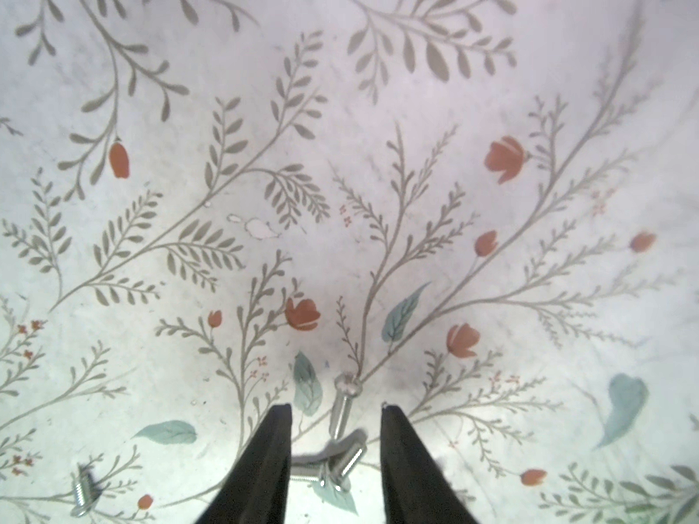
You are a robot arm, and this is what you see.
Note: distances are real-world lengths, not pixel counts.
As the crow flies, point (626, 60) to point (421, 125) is 59 mm.
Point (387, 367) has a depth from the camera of 107 mm.
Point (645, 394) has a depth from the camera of 106 mm.
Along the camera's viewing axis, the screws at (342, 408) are 111 mm out.
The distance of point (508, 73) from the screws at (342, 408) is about 117 mm.
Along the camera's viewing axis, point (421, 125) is 92 mm out.
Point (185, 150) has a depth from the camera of 95 mm.
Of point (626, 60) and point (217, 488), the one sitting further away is point (217, 488).
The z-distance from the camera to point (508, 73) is 89 mm.
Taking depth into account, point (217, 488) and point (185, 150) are 125 mm apart.
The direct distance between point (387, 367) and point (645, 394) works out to 87 mm.
